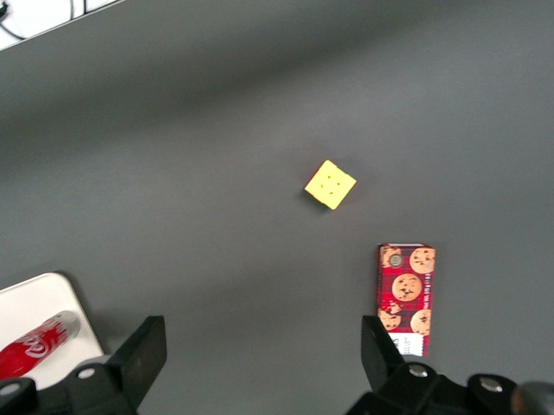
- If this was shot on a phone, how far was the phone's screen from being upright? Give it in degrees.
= 83
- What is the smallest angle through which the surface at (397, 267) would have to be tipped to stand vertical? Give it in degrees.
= 90
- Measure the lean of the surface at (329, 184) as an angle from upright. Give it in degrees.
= 90
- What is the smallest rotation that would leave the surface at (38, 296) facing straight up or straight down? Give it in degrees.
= 1
